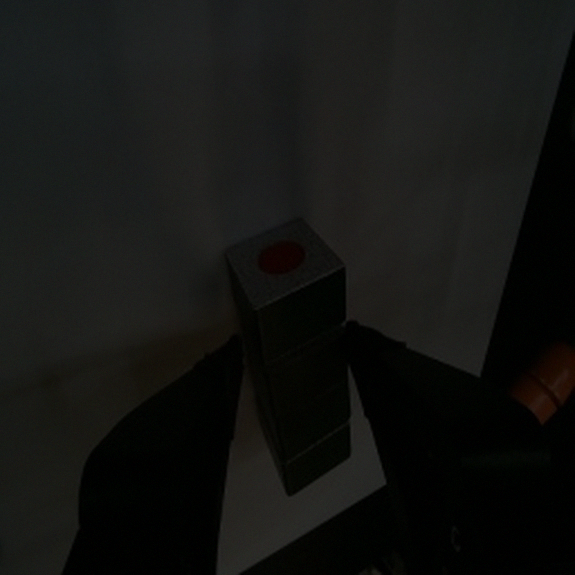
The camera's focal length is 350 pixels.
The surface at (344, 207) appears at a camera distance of 0.129 m.
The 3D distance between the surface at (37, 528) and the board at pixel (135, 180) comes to 0.115 m.
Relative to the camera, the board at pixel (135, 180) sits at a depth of 0.100 m.
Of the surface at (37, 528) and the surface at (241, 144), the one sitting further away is the surface at (37, 528).
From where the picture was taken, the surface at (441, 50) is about 0.119 m away.
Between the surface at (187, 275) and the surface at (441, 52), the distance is 0.103 m.
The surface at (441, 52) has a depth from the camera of 0.119 m.
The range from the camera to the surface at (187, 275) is 0.118 m.
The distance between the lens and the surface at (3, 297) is 0.100 m.
